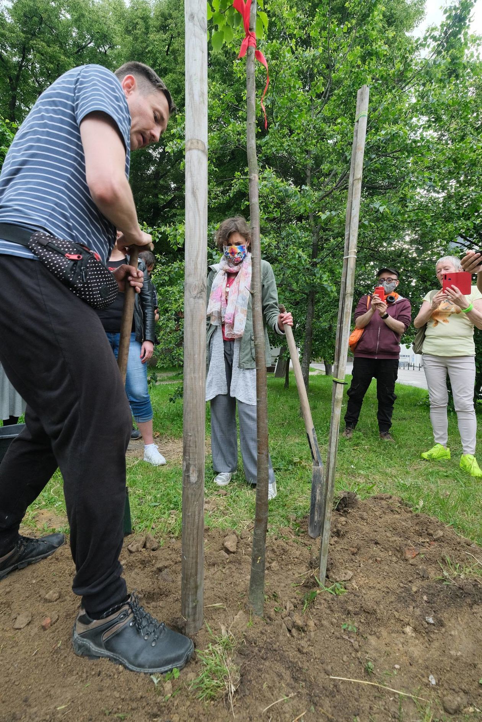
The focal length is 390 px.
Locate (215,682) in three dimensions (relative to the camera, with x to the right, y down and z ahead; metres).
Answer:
(-0.08, 1.05, 1.29)

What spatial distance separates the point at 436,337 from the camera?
406 centimetres

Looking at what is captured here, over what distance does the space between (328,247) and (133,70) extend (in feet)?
15.6

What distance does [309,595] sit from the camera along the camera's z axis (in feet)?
5.67

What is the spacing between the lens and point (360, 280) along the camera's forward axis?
6.97 meters

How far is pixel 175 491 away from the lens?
10.1 feet

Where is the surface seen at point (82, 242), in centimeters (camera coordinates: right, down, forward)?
(-55, -41, 137)

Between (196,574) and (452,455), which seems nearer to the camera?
(196,574)

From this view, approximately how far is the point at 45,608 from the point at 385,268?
15.4 ft

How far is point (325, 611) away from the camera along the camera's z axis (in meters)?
1.67

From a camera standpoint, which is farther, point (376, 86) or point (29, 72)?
point (29, 72)

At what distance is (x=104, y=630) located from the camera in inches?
54.9

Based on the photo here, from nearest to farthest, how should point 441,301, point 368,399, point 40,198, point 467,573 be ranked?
point 40,198
point 467,573
point 441,301
point 368,399

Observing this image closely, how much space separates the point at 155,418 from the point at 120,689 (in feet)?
15.0

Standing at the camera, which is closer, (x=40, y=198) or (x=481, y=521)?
(x=40, y=198)

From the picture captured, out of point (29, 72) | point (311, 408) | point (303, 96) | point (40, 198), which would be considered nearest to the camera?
point (40, 198)

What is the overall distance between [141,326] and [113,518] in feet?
8.62

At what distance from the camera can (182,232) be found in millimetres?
4867

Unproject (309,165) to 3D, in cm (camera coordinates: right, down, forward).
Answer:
(109, -311, 630)

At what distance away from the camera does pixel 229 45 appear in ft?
12.7

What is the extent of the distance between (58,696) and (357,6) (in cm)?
742

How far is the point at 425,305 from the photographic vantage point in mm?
4105

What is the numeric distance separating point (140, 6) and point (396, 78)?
41.0ft
